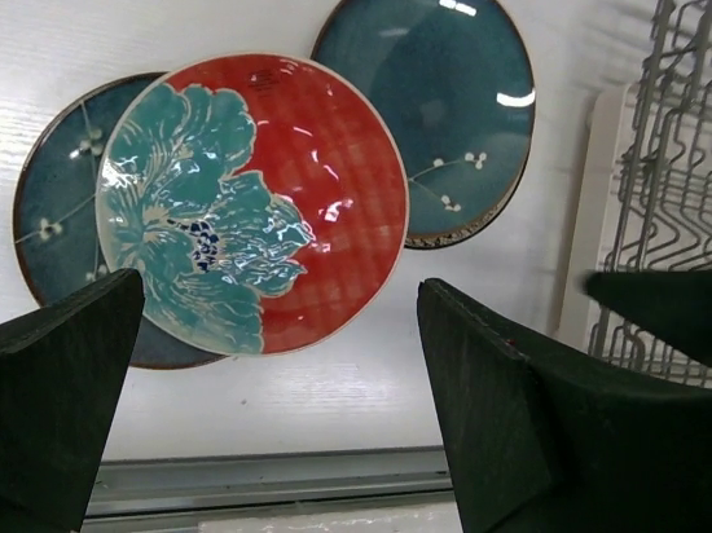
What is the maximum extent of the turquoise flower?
around 193 millimeters
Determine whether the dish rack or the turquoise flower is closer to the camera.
the turquoise flower
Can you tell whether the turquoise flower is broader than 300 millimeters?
no
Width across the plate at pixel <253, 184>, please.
around 213 millimeters
